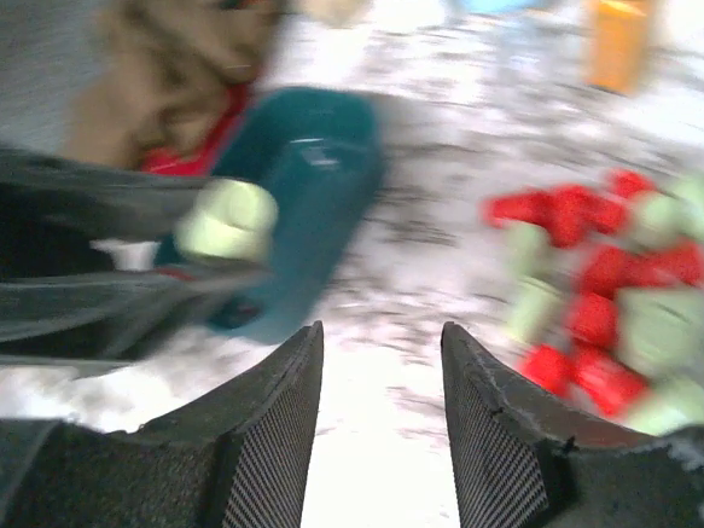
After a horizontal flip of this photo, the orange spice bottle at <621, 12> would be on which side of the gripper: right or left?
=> left
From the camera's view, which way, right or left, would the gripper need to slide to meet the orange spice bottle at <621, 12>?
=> right
